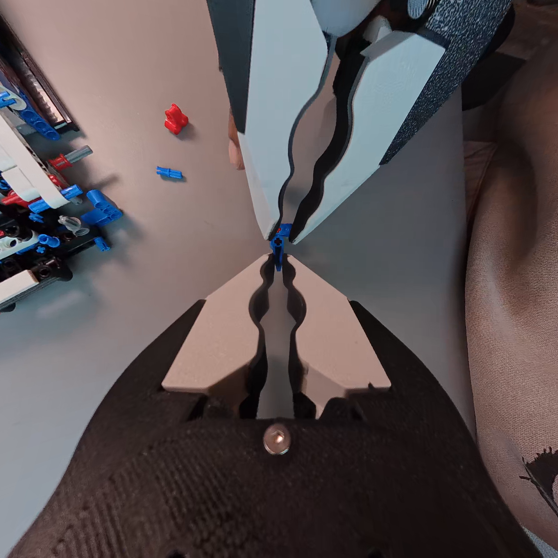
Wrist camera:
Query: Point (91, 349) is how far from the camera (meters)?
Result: 0.143
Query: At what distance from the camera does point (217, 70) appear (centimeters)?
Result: 17.7
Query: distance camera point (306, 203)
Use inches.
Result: 5.2
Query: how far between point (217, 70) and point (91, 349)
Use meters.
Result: 0.215
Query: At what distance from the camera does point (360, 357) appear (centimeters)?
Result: 7.3
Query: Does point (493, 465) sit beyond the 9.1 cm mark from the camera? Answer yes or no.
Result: Yes.
